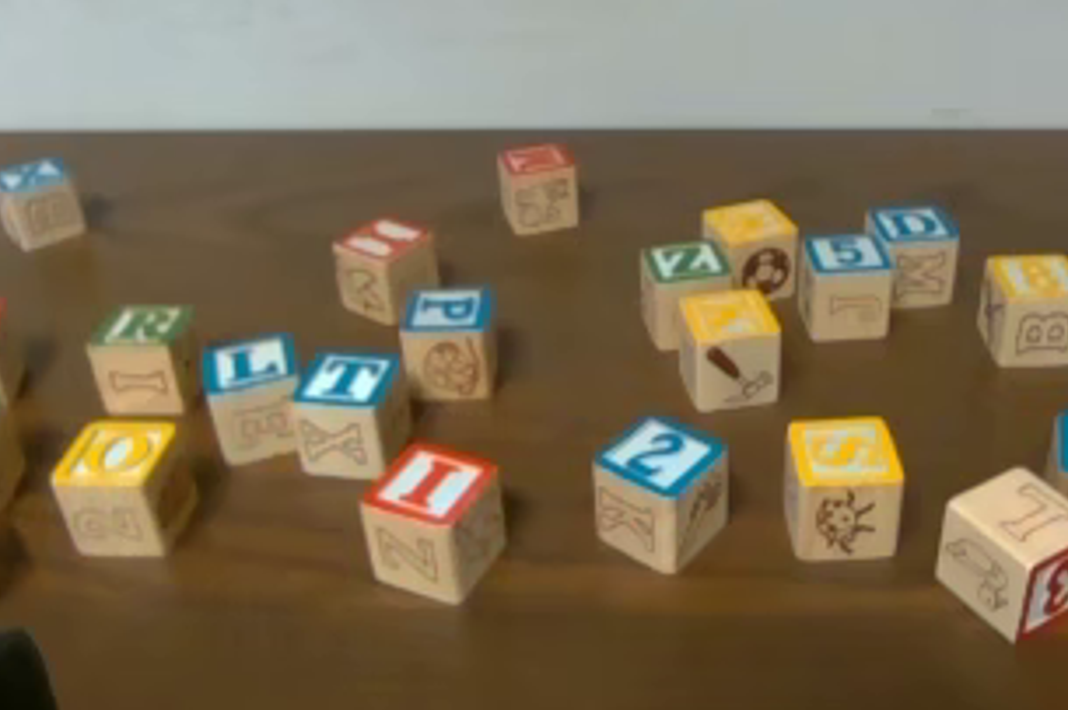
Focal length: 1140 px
(1) Of the butterfly cube @ (432, 512) or the yellow-topped cube @ (845, 463), which one would someone be wrong to call the one on the right in this photo?
Solution: The butterfly cube.
(2) Splitting the image with a vertical line between the yellow-topped cube @ (845, 463) and the butterfly cube @ (432, 512), is the butterfly cube @ (432, 512) in the right or left part?
Solution: Left.
